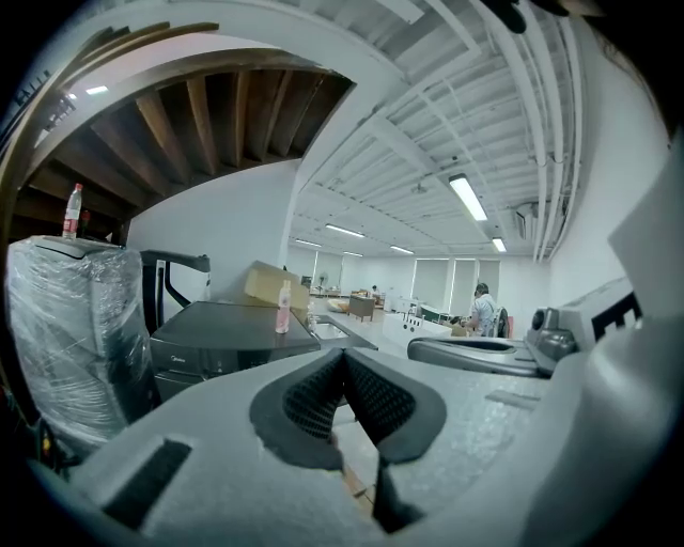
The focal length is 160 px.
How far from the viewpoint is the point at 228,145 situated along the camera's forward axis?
3.447ft

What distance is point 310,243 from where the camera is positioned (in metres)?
5.363

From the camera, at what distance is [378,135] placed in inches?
47.30

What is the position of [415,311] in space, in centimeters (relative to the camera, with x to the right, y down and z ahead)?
(276.7, 159.9, 571.0)

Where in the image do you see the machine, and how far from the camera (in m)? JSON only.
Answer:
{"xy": [230, 334], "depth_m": 0.497}

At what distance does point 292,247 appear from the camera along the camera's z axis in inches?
216.76

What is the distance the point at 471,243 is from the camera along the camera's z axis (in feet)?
12.864

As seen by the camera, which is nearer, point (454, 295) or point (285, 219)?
point (285, 219)

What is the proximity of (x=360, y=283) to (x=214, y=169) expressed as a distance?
19.332ft

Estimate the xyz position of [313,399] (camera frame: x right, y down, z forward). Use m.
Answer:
(-0.015, 0.071, 0.074)

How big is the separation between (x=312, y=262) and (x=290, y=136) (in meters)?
4.743

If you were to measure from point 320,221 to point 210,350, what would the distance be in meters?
4.334

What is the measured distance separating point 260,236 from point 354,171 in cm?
161.6

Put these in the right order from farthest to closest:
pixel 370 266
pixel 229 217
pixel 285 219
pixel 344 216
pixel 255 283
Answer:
1. pixel 370 266
2. pixel 344 216
3. pixel 285 219
4. pixel 229 217
5. pixel 255 283

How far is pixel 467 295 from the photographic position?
4.696 metres

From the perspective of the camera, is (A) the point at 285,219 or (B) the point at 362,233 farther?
(B) the point at 362,233

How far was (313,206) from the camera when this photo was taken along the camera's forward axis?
360.2 cm

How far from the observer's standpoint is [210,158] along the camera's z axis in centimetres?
103.3
